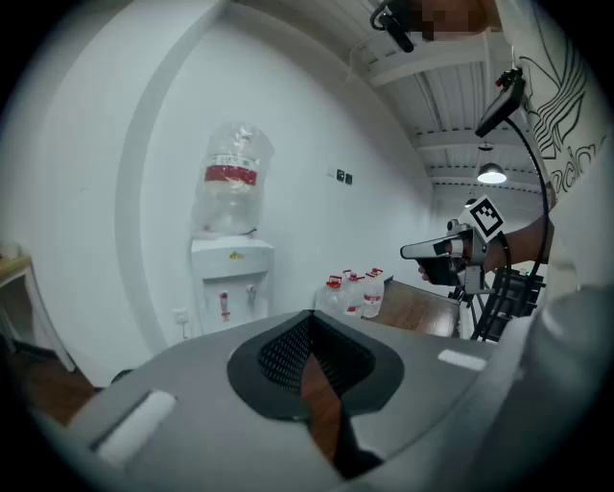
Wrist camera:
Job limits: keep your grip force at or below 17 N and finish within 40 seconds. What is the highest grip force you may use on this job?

You may use a grip force of up to 17 N.

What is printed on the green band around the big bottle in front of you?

The band is red, not green.

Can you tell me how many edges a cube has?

A cube has 12 edges.

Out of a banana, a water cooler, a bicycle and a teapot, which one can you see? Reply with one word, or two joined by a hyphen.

Water-cooler

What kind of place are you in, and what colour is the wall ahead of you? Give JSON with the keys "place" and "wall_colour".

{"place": "indoor room", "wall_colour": "white"}

The dispenser at [229, 279] and pixel [440, 208]: which of them is farther from the lens? Tell me briefly.

Pixel [440, 208] is the more distant one.

